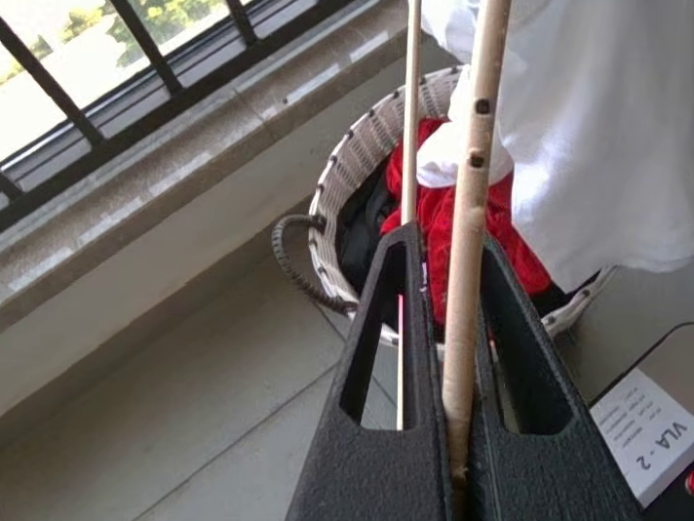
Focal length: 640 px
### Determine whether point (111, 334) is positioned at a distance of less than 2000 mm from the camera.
yes

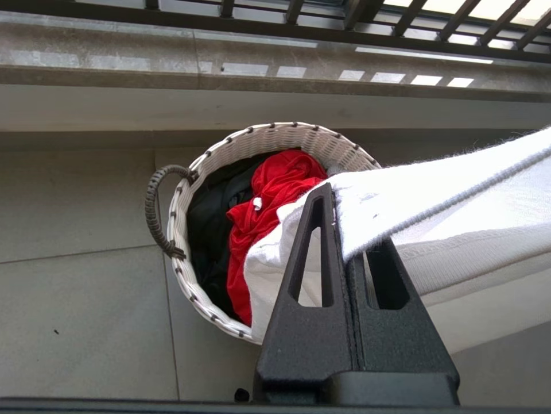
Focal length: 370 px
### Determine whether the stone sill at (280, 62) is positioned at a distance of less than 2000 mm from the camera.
yes

